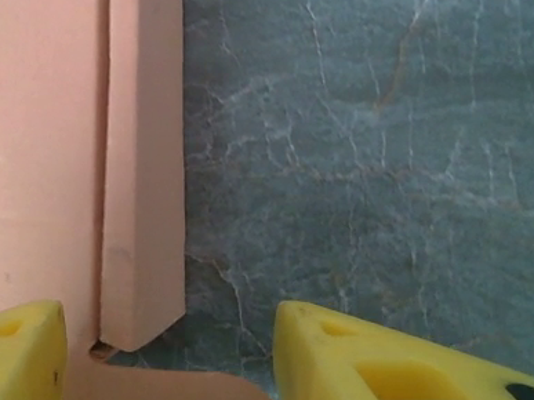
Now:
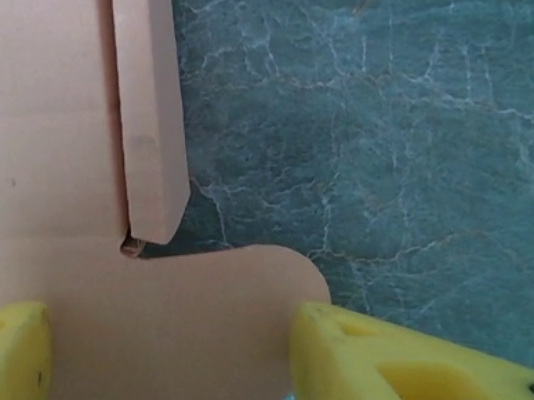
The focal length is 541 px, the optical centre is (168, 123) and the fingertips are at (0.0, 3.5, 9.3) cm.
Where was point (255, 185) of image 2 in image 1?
[273, 273]
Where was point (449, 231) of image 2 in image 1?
[471, 334]
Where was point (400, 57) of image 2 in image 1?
[421, 153]
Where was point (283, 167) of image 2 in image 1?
[301, 256]
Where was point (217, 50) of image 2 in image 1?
[240, 139]
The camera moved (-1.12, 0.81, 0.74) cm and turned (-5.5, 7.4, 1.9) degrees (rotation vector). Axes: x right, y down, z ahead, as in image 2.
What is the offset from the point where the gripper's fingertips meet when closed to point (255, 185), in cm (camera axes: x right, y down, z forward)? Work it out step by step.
Match in image 1: (273, 273)
Lens distortion: small
With the camera's turn undone = (273, 273) rotated by (5.5, -7.4, -1.9) degrees = (204, 214)
Disparity in x = 204 - 255 = -51 px
Pixels from centre = 204 - 168 = 36 px
Depth = (focal length * move right - pixels from centre * move ahead) / disparity = (541 * (-1.12) - 36 * 0.74) / (-51) = (-605.92 - 26.64) / (-51) = -632.56 / (-51) = 12.4 cm
Right of the camera = (x - centre x) * depth / focal length = (255 - 168) * 12.4 / 541 = 2.0 cm
Down from the camera = (y - centre y) * depth / focal length = (185 - 123) * 12.4 / 541 = 1.4 cm
Offset = (right, down, depth) - fingertips = (2.0, 1.4, 12.4) - (0.0, 3.5, 9.3) = (2.0, -2.1, 3.1) cm
Between the fingers? no
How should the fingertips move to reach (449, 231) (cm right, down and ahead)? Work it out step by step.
Match in image 1: (471, 334)
Lens distortion: small
With the camera's turn undone = (471, 334) rotated by (5.5, -7.4, -1.9) degrees = (383, 258)
Disparity in x = 383 - 449 = -66 px
Pixels from centre = 383 - 168 = 215 px
Depth = (focal length * move right - pixels from centre * move ahead) / disparity = (541 * (-1.12) - 215 * 0.74) / (-66) = (-605.92 - 159.1) / (-66) = -765.02 / (-66) = 11.6 cm
Right of the camera = (x - centre x) * depth / focal length = (449 - 168) * 11.6 / 541 = 6.0 cm
Down from the camera = (y - centre y) * depth / focal length = (231 - 123) * 11.6 / 541 = 2.3 cm
Offset = (right, down, depth) - fingertips = (6.0, 2.3, 11.6) - (0.0, 3.5, 9.3) = (6.0, -1.2, 2.3) cm
Between the fingers? no
